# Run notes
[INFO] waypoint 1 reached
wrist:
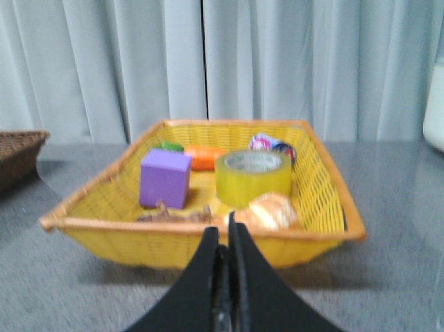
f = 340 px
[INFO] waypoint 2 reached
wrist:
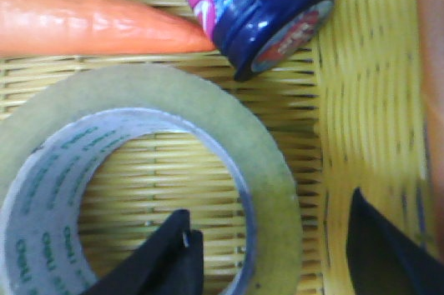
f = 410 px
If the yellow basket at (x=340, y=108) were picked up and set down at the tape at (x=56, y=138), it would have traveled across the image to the left.
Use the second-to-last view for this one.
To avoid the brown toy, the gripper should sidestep right.
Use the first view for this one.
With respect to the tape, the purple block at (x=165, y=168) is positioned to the left in the frame.
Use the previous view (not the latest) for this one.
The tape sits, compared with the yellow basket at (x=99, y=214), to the right in the photo.
